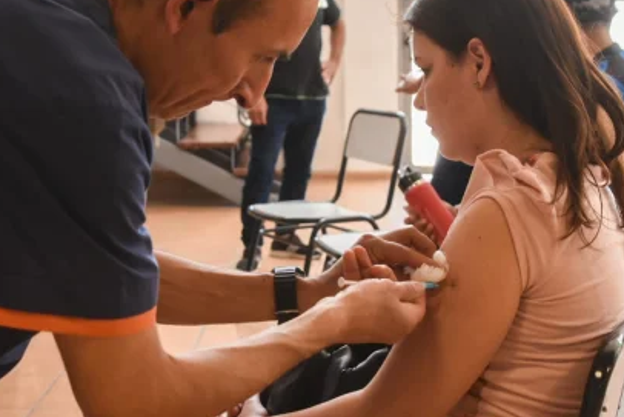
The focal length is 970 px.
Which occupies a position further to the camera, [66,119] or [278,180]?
[278,180]

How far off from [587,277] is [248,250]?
11.1ft

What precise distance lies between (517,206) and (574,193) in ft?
0.35

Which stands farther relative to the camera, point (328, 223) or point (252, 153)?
point (252, 153)

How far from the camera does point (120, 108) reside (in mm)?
812

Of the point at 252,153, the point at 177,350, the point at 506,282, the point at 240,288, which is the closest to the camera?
the point at 506,282

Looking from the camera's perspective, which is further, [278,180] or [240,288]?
[278,180]

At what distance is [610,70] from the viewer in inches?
94.6

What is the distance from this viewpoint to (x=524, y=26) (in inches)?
50.2

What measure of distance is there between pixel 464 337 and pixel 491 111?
342 mm

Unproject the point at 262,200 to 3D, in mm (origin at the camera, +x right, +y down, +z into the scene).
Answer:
(-252, -39, 4901)

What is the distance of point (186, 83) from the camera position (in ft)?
3.27

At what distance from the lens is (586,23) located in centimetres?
248

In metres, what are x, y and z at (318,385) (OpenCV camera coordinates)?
(0.01, 0.26, 1.41)

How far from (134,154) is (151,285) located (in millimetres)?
119

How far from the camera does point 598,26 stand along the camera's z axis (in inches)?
97.3

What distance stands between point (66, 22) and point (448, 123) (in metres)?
0.69

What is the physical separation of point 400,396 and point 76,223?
55 cm

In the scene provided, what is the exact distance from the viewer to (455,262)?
1.16m

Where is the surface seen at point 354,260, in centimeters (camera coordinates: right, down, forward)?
(6, 7, 137)

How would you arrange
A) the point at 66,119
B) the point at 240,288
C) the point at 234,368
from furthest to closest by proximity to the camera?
1. the point at 240,288
2. the point at 234,368
3. the point at 66,119

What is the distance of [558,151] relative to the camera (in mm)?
1269

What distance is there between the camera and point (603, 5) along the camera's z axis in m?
2.47
